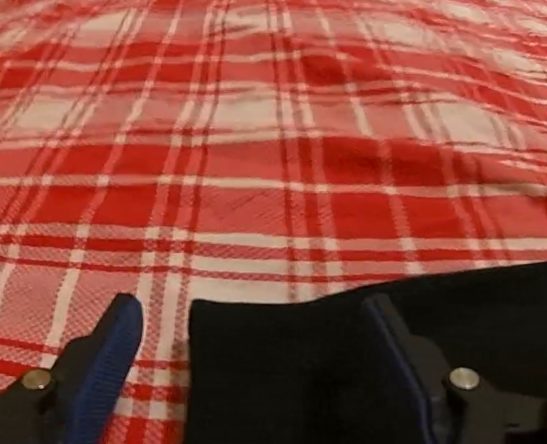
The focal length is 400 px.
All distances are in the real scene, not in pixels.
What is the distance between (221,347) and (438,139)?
0.645 feet

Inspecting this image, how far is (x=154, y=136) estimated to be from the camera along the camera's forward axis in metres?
0.237

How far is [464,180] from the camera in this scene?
0.218 m

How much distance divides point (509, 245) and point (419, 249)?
5.7cm

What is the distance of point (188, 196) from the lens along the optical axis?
8.05 inches

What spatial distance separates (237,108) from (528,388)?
0.238m

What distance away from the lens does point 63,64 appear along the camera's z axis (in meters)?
0.309

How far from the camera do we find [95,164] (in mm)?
219

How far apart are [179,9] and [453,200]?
0.363 m

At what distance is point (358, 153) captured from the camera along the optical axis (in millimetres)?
230

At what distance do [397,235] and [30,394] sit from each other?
0.171 m

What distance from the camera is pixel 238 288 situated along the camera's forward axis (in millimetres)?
169

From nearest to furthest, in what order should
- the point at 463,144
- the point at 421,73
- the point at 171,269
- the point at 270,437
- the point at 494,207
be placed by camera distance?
the point at 270,437 → the point at 171,269 → the point at 494,207 → the point at 463,144 → the point at 421,73

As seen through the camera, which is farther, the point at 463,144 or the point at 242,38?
the point at 242,38

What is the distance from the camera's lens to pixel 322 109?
0.263 metres

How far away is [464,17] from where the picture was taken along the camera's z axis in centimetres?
45.3

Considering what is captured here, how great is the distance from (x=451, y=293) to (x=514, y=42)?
444 mm

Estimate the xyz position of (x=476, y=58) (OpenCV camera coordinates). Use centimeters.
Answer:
(21.8, -16.8, 35.2)

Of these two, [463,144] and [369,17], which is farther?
[369,17]

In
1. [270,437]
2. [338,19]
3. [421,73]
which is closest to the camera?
[270,437]

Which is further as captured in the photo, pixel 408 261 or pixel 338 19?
pixel 338 19

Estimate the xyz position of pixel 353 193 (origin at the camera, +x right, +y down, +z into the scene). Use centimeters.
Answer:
(4.3, -1.5, 20.9)

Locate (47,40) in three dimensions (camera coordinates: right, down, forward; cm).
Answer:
(-24.6, -19.7, 34.6)
